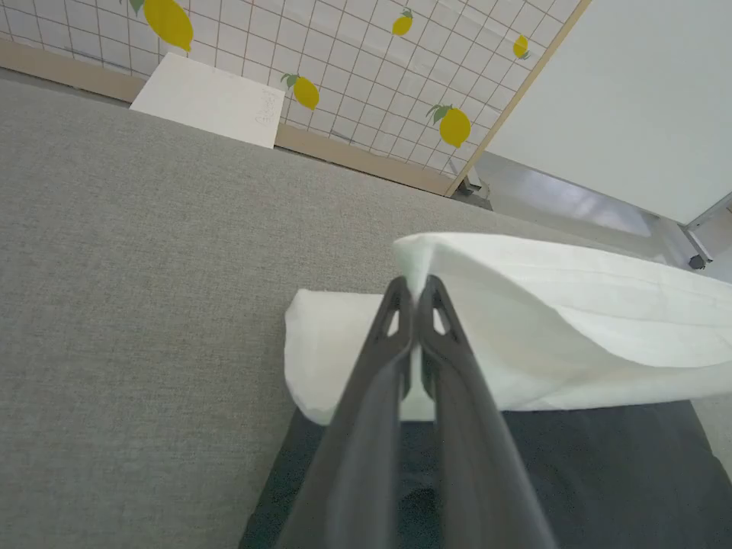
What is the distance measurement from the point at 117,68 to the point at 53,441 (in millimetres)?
815

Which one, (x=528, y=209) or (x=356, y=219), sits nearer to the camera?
(x=356, y=219)

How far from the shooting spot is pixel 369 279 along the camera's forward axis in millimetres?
285

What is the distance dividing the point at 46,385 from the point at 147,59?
760mm

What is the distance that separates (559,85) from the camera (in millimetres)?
935

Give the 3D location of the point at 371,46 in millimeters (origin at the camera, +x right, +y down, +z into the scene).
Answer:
(10, -440, 703)

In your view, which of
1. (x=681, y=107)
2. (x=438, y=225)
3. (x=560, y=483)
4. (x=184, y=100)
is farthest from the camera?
(x=681, y=107)

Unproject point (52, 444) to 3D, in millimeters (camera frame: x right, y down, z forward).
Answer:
(-140, 76, 176)

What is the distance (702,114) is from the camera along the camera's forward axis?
1005mm

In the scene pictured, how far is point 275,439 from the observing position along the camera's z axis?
20.3 cm

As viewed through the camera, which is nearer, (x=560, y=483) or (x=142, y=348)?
(x=142, y=348)

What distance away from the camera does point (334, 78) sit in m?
0.75

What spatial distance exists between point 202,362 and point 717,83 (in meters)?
1.43

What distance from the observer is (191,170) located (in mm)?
302

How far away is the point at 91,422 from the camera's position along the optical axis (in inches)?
7.27

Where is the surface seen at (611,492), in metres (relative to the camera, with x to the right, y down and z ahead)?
(0.166, 0.149, 0.241)

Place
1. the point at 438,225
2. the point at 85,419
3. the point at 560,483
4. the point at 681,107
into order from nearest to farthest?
the point at 85,419 < the point at 560,483 < the point at 438,225 < the point at 681,107

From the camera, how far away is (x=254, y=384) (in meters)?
0.22

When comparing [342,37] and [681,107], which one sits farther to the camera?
[681,107]

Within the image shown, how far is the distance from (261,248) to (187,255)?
0.05 meters

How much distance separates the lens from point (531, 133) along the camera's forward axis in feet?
3.47

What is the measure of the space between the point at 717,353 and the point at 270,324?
27.3 cm

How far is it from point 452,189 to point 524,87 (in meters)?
0.31
